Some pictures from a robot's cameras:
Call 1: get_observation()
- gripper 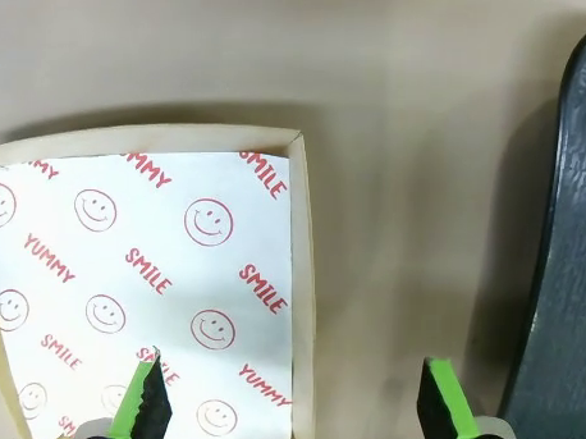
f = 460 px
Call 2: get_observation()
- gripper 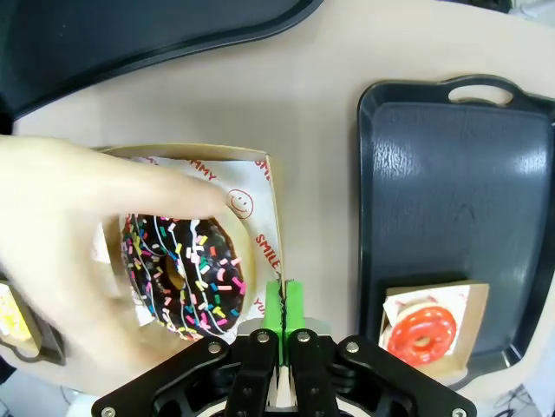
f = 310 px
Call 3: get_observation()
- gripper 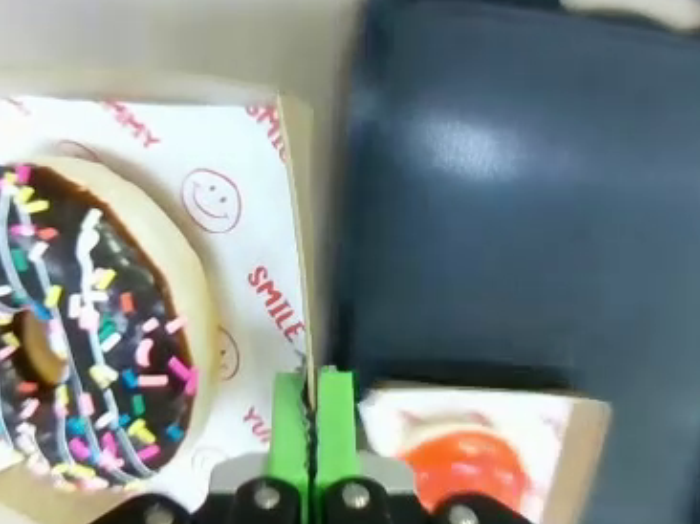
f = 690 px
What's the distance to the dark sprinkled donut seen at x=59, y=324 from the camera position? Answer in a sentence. Along the camera's viewing axis, the dark sprinkled donut seen at x=59, y=324 is 15.3 centimetres out.
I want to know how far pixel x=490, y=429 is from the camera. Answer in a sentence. Pixel x=490, y=429 sits 36.4 centimetres from the camera.
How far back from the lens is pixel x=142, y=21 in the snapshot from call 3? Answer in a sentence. The camera sees pixel x=142, y=21 in the snapshot from call 3 at a depth of 32.8 centimetres.
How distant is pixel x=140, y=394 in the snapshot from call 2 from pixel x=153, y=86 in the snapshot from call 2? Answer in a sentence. The Euclidean distance from pixel x=153, y=86 in the snapshot from call 2 to pixel x=140, y=394 in the snapshot from call 2 measures 31.4 centimetres.
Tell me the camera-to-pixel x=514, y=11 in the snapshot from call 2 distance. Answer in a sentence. The z-distance from the camera to pixel x=514, y=11 in the snapshot from call 2 is 23.9 centimetres.
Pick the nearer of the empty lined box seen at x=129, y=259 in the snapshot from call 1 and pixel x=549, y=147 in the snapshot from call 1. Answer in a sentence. Looking at the empty lined box seen at x=129, y=259 in the snapshot from call 1 and pixel x=549, y=147 in the snapshot from call 1, the camera sits closer to pixel x=549, y=147 in the snapshot from call 1.
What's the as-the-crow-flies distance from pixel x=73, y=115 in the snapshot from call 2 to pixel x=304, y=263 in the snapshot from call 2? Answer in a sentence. In the real scene, pixel x=73, y=115 in the snapshot from call 2 and pixel x=304, y=263 in the snapshot from call 2 are separated by 33.9 centimetres, point to point.
